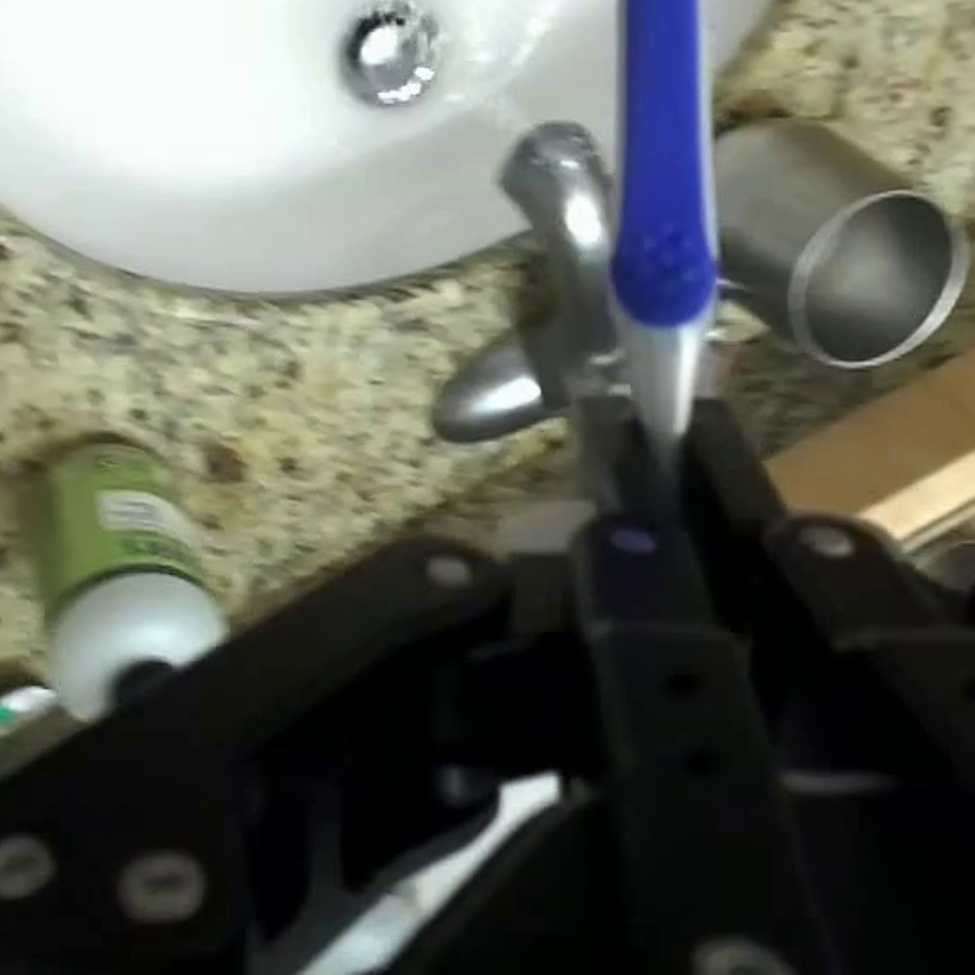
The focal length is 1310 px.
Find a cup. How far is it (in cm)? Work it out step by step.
Location: (804, 208)
Edge pixels: (769, 327), (876, 160)
Size in the image = √((876 - 769)² + (327 - 160)²) = 198 px
Physical size ≈ 8.3 cm
Depth = focal length × physical size / size in the image = 1310 × 8.3 / 198 = 54.9 cm
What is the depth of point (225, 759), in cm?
9.3
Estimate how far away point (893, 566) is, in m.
0.12
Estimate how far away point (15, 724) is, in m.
0.61
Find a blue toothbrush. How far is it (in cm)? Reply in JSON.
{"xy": [663, 13], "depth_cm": 15.5}
